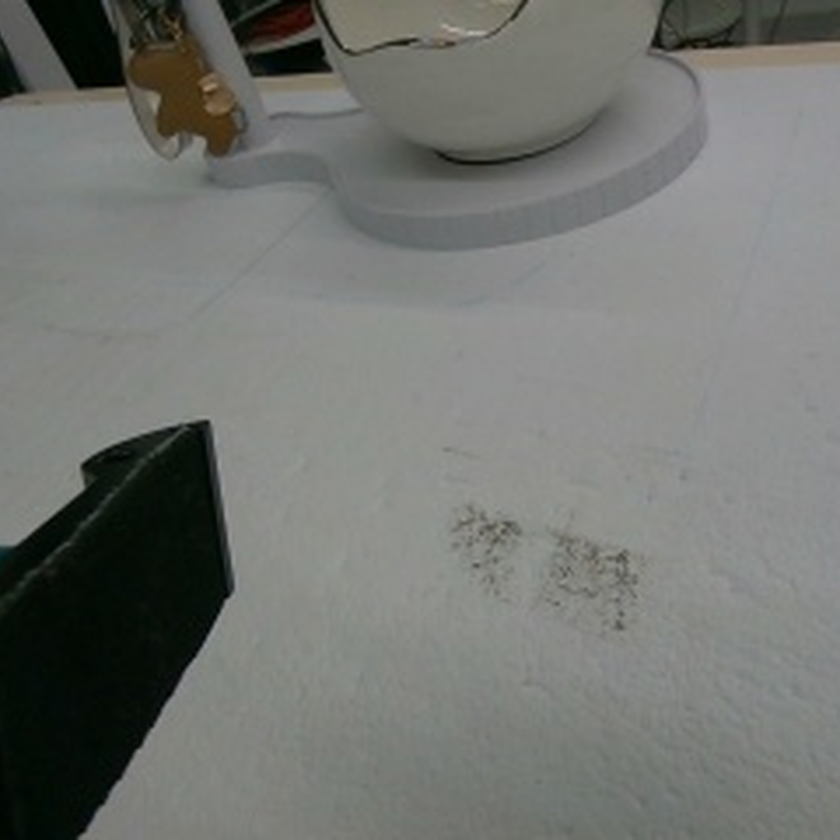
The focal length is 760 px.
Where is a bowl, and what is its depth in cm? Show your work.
Pixel: (484, 78)
Opposite edges: (344, 80), (621, 80)
Span in pixels = 621 - 344 = 277 px
Actual span: about 10.5 cm
Depth = focal length * actual span / span in pixels = 760 * 10.5 / 277 = 28.8 cm
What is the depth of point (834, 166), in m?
0.284
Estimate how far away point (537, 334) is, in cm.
24.7
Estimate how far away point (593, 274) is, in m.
0.265
